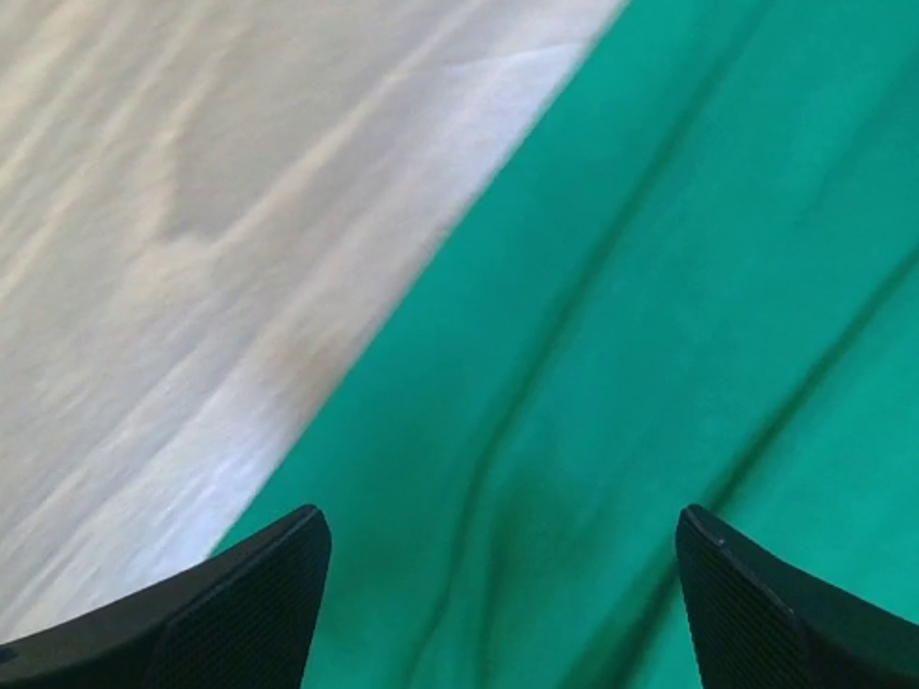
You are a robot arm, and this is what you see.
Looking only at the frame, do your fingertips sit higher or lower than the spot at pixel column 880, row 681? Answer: Higher
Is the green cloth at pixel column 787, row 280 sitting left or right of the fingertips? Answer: Right
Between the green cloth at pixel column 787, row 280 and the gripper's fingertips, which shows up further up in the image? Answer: The green cloth at pixel column 787, row 280
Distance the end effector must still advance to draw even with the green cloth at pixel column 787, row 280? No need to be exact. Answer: 7 centimetres
